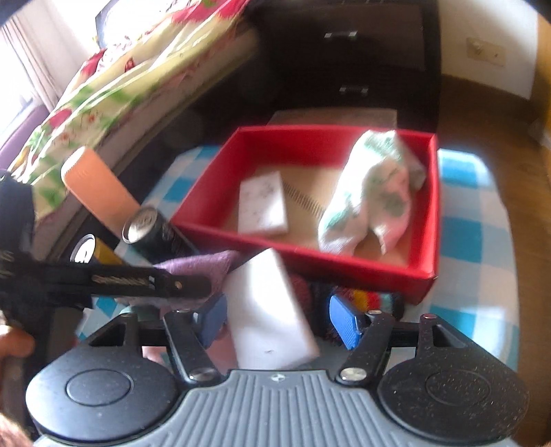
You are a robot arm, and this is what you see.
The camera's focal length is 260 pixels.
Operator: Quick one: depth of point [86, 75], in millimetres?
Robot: 819
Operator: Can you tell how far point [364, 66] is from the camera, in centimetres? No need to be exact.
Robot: 56
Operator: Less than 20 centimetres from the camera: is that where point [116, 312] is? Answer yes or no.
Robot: No
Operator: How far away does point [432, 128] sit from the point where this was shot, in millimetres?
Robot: 616
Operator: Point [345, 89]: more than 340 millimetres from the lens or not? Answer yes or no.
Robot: Yes
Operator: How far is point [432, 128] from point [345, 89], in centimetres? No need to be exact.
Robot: 29
